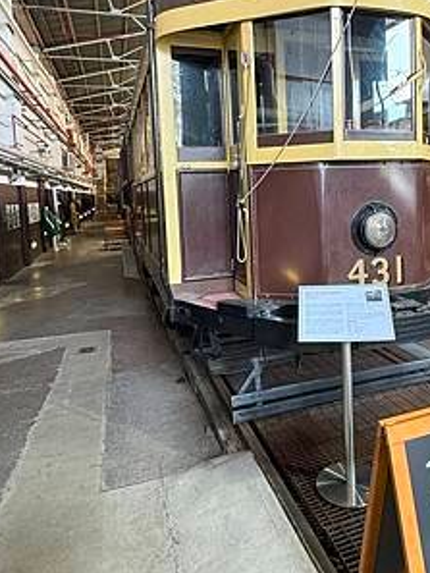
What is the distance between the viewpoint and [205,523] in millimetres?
2663

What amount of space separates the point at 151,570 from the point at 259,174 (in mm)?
2150

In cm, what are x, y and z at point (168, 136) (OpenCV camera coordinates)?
(-32, -113, 371)

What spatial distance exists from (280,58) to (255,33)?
0.74ft

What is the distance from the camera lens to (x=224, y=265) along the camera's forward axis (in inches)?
157

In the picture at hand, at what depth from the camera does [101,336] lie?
6.40m

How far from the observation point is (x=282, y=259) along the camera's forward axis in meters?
3.19

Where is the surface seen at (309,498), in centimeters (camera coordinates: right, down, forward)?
(52, 110, 275)

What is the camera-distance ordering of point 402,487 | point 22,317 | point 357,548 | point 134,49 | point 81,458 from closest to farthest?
point 402,487 → point 357,548 → point 81,458 → point 22,317 → point 134,49

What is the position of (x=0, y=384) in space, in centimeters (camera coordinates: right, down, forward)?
(-185, 83, 497)

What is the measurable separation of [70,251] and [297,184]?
14074mm

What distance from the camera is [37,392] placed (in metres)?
4.70

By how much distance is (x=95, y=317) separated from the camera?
7.44 meters

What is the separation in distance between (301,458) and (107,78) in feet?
68.2

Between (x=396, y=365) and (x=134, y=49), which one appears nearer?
(x=396, y=365)

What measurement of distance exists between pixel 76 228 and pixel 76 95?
20.2ft

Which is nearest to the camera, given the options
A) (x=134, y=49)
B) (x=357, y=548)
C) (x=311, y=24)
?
(x=357, y=548)

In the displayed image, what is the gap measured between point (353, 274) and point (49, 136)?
14.3m

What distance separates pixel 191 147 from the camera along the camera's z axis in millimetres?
3791

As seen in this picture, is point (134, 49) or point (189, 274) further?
point (134, 49)

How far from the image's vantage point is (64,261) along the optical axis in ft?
45.7

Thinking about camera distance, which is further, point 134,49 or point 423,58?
point 134,49

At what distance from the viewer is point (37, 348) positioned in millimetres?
6065
